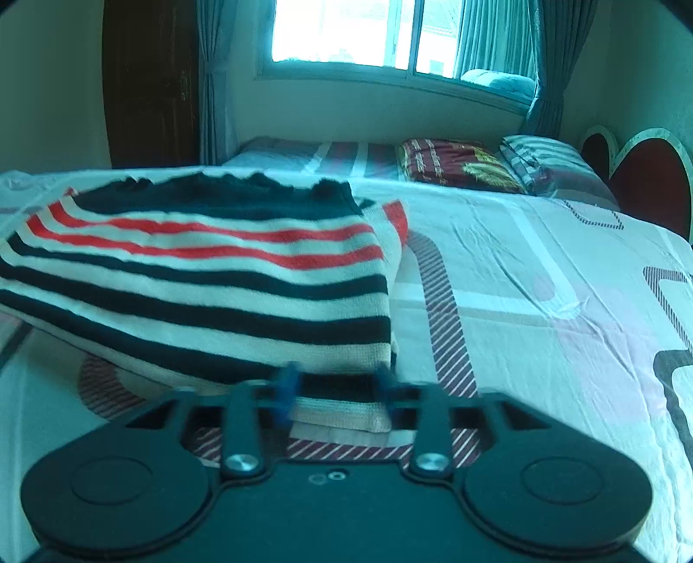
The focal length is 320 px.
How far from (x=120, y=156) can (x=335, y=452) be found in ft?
8.334

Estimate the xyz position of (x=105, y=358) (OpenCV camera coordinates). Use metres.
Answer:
(-0.152, 0.040, 0.165)

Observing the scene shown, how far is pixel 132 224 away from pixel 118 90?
223.9 centimetres

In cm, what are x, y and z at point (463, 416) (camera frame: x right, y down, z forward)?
(3.5, 3.4, 8.2)

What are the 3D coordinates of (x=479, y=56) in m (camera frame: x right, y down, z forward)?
(1.223, -2.122, 2.081)

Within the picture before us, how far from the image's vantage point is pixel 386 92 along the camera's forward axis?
152.7 cm

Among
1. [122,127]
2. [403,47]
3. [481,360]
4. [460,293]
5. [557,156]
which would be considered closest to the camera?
[481,360]

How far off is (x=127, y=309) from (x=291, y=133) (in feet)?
5.873

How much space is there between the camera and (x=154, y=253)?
0.231 m

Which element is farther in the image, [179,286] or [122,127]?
[122,127]

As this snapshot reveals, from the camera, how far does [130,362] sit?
0.530 ft

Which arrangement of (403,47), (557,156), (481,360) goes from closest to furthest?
(481,360) → (557,156) → (403,47)

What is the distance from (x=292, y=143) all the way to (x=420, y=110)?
2.456 feet

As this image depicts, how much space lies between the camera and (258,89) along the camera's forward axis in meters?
1.531

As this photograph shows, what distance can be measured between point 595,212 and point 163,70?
223.7cm

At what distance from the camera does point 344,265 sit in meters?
0.235

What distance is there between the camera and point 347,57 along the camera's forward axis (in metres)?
1.515

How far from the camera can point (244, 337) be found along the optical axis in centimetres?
18.1

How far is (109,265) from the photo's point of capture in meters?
0.207

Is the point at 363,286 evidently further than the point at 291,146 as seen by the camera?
No

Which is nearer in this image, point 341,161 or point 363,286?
point 363,286

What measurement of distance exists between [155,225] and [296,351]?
0.199 metres

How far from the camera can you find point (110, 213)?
0.951 feet
